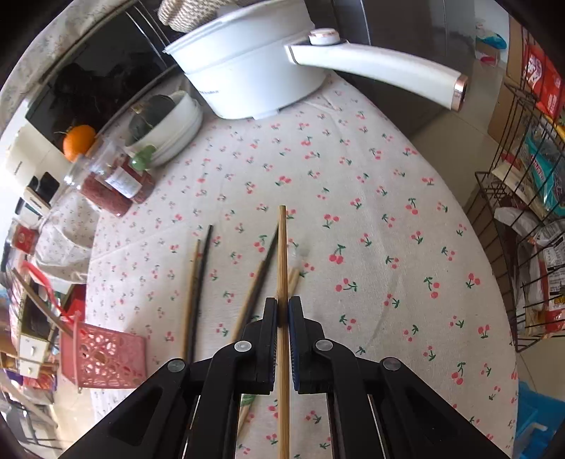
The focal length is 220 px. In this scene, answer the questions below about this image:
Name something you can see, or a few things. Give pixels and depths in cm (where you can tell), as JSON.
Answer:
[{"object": "pink basket", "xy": [106, 356]}, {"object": "bamboo chopstick", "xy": [282, 254], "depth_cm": 14.5}, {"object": "tablecloth", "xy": [370, 219], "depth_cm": 18.6}]

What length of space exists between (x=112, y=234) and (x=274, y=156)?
1.090 ft

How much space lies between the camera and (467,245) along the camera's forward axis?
14.2cm

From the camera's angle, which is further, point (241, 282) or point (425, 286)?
point (241, 282)

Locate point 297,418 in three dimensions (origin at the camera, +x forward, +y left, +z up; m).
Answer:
(0.137, -0.011, -0.138)

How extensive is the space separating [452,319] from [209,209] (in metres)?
0.278

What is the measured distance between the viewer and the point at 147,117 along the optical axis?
0.268 metres

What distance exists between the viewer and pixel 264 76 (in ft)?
0.730

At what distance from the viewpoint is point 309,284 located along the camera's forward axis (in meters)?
0.182

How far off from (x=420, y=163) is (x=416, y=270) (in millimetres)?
123

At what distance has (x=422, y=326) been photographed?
0.136 meters

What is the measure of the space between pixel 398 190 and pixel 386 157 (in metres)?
0.047

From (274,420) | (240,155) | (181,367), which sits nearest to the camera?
(181,367)

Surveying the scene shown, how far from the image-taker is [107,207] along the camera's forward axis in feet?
0.968

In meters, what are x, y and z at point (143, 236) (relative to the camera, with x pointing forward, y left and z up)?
(0.281, 0.214, 0.018)

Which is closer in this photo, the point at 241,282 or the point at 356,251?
the point at 356,251

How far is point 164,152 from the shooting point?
11.81 inches

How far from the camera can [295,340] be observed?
0.281 ft
